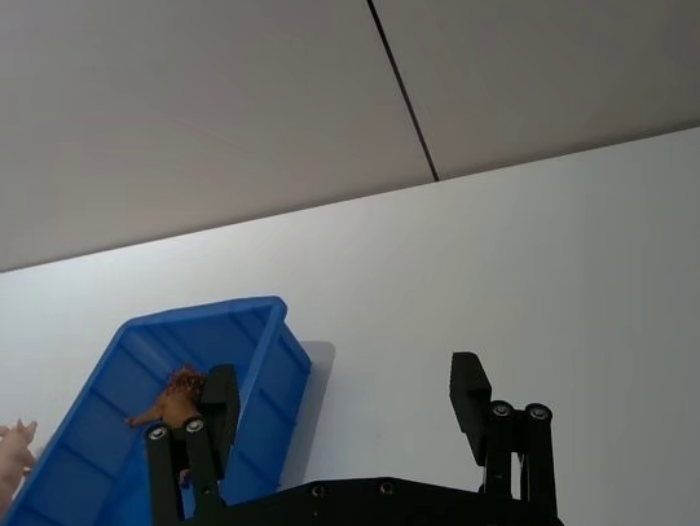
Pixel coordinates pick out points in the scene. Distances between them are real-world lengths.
Question: Can you estimate how far the spot at 114,353 is from the spot at 590,445? No need to be exact.
Answer: Best guess: 15 inches.

Question: How far away from the viewer does the spot at 114,353 sit? No need to be exact.
Answer: About 17 inches from the camera.

Question: Which is farther away in this picture, the spot at 590,445 or the spot at 54,373?
Answer: The spot at 54,373 is the farther one.

Question: Please tell me the depth of the spot at 35,153 as seen from the camera. No need to be exact.
Answer: Estimated at 26 inches.

Question: What's the front-to-back distance from the spot at 233,490 to the spot at 535,57, relative to the camera? No need to be exact.
Answer: Approximately 5 inches.

Question: How far does the spot at 431,14 lie from the point of view of this shot? No need to be exact.
Answer: Approximately 18 inches.

Question: Report the point-to-point distance between the spot at 233,490 and the spot at 35,153. No need to be exact.
Answer: Roughly 22 inches.

